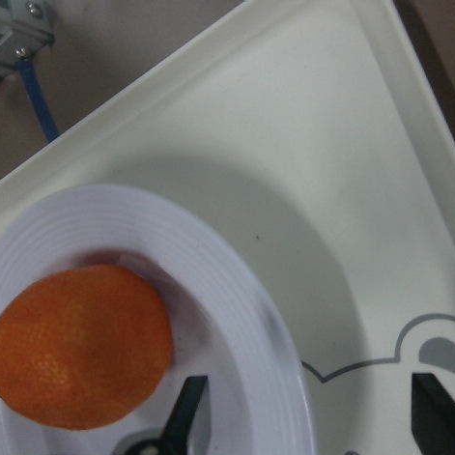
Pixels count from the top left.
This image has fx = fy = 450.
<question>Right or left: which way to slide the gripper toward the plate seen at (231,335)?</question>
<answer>left</answer>
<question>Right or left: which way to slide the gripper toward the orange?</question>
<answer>left</answer>
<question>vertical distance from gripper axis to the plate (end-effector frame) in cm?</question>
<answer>up: 0.7</answer>
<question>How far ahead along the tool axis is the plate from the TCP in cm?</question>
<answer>4.2</answer>
